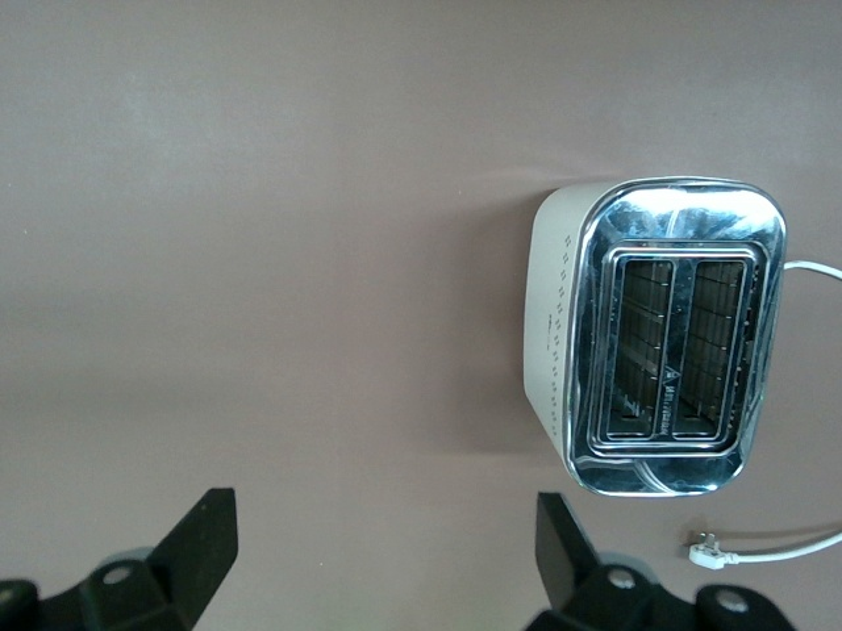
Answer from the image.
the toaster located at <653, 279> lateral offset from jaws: right by 18.6 centimeters
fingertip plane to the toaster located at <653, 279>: 22.5 centimeters
